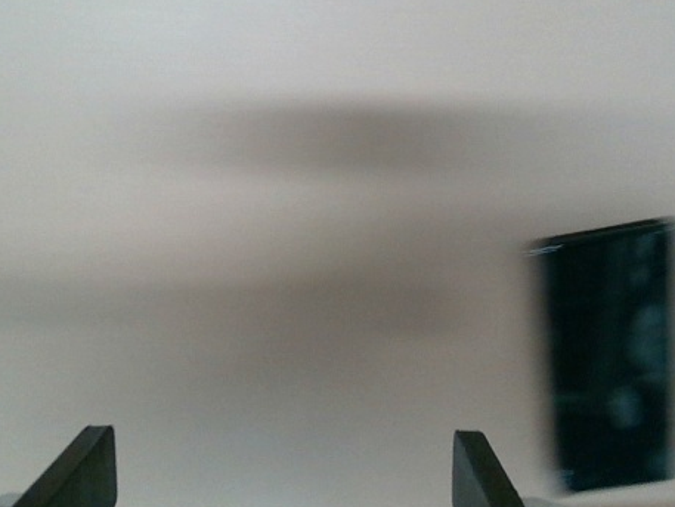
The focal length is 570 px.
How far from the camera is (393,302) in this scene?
309 millimetres

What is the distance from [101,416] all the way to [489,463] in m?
0.260

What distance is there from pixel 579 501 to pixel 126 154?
1.108 ft

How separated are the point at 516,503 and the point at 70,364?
0.874 feet

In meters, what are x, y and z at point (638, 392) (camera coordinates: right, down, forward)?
(0.173, 0.080, 0.336)

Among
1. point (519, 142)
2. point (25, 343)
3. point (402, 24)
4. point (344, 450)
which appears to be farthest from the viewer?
point (344, 450)

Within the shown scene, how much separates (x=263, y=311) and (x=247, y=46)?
0.135m

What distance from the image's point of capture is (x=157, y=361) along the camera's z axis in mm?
314

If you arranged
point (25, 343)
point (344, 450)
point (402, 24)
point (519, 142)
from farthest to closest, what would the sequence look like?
point (344, 450)
point (25, 343)
point (519, 142)
point (402, 24)

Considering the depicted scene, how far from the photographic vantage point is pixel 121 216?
283 mm

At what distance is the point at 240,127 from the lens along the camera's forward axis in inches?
10.61

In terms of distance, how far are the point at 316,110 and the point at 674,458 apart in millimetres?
300

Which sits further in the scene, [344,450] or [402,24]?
[344,450]

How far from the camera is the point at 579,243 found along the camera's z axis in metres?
0.299

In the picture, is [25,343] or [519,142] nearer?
[519,142]

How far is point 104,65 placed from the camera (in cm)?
25.5

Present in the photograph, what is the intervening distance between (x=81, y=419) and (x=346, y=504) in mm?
165

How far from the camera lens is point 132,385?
31.9cm

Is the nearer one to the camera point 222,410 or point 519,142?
point 519,142

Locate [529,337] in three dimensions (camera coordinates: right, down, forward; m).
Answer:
(0.106, 0.046, 0.321)

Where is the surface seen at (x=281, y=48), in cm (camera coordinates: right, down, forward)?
(-2.6, -9.4, 25.7)

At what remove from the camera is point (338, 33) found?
10.07 inches

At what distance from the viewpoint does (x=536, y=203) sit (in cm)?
29.2
